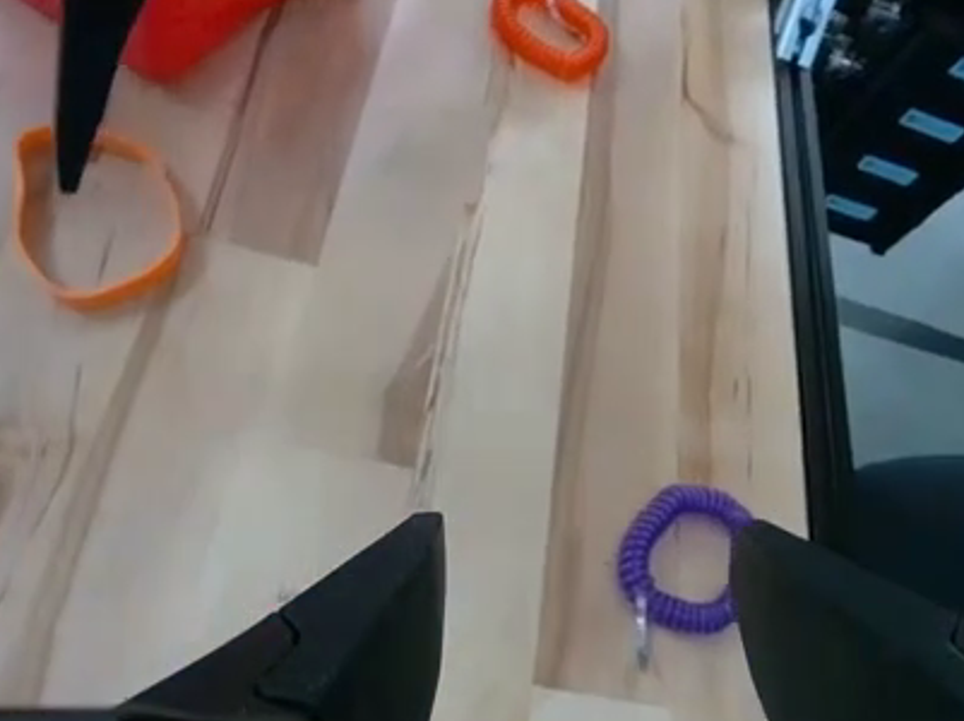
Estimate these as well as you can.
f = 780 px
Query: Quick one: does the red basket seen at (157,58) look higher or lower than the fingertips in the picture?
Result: higher
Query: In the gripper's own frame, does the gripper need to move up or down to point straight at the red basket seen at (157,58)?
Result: up
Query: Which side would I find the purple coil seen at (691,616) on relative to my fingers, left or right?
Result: right
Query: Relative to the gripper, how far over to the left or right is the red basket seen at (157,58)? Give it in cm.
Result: left by 12.8 centimeters
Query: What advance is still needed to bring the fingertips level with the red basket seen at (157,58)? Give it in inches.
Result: 7.1 inches
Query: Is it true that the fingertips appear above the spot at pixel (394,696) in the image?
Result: yes
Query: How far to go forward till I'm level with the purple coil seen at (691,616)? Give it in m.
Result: 0.106 meters
